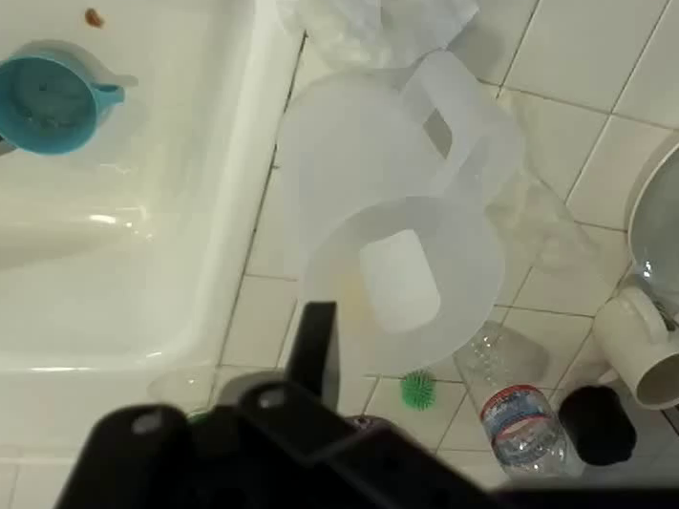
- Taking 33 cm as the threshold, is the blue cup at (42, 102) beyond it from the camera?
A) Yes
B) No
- A
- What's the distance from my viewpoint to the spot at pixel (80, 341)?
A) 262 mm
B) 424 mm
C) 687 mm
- C
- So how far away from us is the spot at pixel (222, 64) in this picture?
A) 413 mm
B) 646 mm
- B
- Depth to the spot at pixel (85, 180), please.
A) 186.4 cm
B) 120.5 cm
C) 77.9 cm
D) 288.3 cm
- C
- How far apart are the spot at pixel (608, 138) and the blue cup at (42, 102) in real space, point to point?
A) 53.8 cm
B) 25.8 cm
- A
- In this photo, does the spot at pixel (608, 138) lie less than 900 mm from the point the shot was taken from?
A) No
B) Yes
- B
